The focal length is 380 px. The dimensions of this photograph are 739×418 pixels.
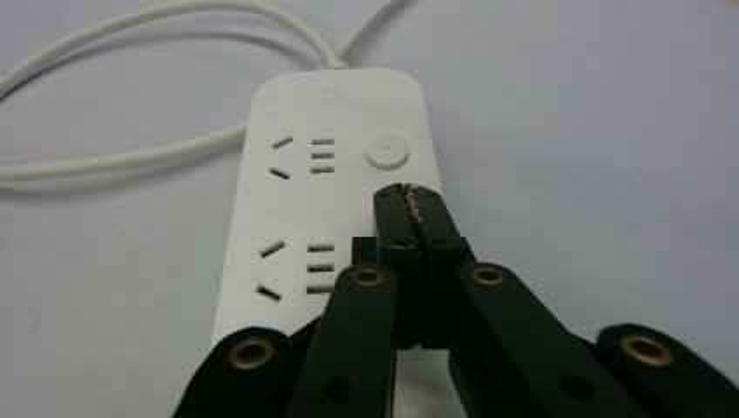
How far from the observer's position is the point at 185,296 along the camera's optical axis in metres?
0.130

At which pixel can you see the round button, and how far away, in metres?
[389,152], 0.121 metres

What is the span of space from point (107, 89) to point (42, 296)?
0.113 m

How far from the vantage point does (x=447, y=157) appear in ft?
0.535

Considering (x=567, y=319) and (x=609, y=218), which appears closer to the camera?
(x=567, y=319)

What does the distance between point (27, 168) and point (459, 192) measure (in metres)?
0.177

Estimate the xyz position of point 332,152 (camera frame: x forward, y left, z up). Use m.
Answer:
(0.125, 0.012, 0.019)

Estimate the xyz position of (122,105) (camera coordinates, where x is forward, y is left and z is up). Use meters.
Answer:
(0.186, 0.121, 0.052)

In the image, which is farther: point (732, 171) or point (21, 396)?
point (732, 171)

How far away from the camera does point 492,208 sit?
0.487 feet

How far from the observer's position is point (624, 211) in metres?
0.147

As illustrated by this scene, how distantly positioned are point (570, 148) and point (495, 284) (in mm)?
122

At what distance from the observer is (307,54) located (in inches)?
8.10

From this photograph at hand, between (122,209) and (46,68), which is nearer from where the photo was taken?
(122,209)

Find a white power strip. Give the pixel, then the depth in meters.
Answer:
(326,194), 0.115 meters

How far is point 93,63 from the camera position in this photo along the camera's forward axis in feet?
0.672

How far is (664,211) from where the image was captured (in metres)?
0.146

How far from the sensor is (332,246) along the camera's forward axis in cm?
10.6

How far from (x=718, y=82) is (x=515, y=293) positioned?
20.6 cm
